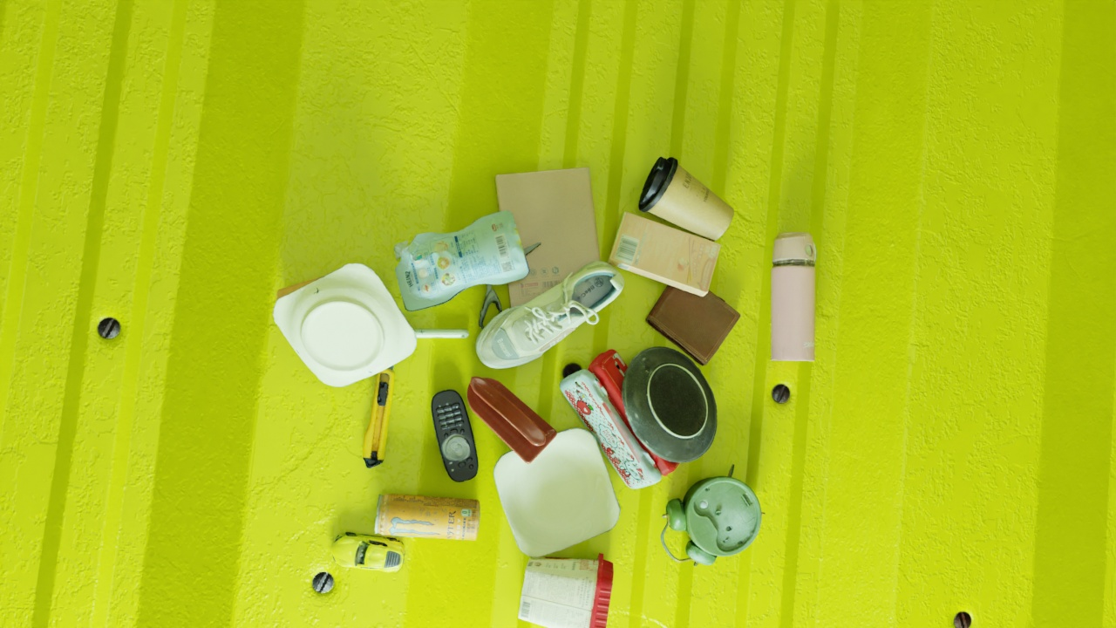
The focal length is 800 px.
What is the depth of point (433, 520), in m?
1.118
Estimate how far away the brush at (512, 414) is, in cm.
114.9
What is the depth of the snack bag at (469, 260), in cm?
117.1
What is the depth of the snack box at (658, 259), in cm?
121.6
